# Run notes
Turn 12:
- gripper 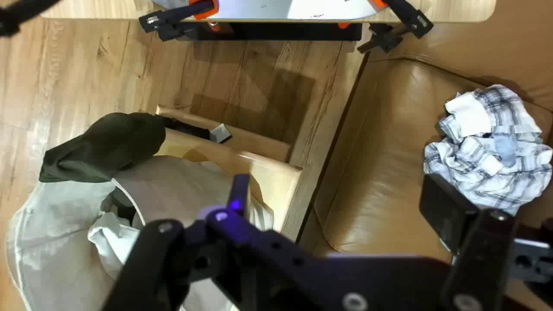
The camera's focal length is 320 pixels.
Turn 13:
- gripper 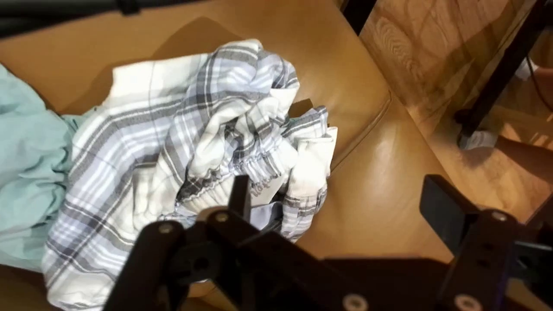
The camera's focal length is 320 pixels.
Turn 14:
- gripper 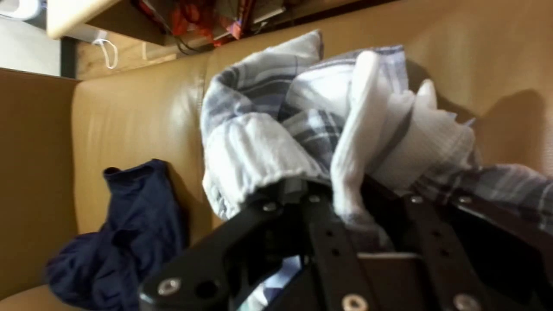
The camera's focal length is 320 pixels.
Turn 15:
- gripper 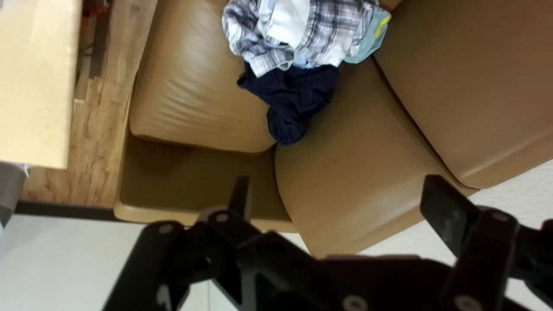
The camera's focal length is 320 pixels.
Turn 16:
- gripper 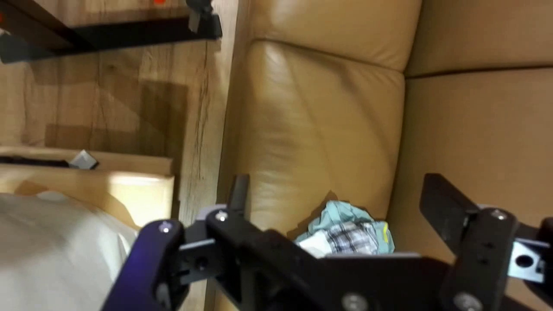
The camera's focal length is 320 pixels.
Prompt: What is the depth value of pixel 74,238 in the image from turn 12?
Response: approximately 65.5 centimetres

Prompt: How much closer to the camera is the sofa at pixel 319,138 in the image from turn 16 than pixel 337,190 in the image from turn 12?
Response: 16.9 centimetres

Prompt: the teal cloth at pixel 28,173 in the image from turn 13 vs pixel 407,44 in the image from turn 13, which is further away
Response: pixel 407,44 in the image from turn 13

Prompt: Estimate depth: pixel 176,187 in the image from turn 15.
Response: approximately 101.4 centimetres

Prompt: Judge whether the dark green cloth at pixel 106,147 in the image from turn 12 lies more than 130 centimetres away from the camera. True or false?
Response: false

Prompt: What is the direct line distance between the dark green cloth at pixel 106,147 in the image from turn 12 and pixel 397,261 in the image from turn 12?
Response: approximately 56.1 centimetres

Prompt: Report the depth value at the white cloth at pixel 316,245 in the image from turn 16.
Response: approximately 82.5 centimetres

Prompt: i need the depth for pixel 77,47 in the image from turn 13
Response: approximately 28.0 centimetres

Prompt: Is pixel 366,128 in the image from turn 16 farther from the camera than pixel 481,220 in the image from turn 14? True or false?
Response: true

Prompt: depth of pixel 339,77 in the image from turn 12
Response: approximately 127.3 centimetres

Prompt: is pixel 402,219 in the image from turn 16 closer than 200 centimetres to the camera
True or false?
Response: true

